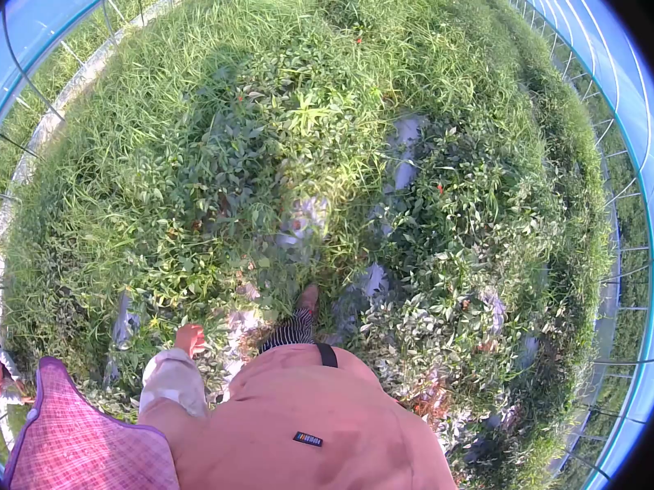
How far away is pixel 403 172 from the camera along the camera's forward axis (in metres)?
1.420

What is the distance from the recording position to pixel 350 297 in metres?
1.243

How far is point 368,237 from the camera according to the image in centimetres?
128.5

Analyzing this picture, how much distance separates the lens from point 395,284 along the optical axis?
123.4 cm

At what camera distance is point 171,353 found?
1.363 feet

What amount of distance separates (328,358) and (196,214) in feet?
2.954

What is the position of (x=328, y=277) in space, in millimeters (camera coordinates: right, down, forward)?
(10, 161, 1259)

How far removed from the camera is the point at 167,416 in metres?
0.192

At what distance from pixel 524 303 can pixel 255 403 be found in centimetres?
194.8

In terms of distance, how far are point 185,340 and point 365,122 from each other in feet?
4.970

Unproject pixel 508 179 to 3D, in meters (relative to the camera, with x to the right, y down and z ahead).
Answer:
(1.001, -0.354, 1.071)

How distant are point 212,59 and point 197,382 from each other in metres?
1.643

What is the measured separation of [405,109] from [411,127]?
160 millimetres

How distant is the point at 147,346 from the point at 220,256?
51.0cm

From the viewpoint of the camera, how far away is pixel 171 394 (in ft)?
0.885

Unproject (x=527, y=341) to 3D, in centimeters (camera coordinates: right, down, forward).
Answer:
(157.4, 72.8, 135.9)

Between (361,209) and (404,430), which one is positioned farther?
(361,209)

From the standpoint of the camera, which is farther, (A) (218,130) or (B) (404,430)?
(A) (218,130)

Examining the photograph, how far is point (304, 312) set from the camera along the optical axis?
120.2 centimetres

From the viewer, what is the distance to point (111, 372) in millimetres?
747
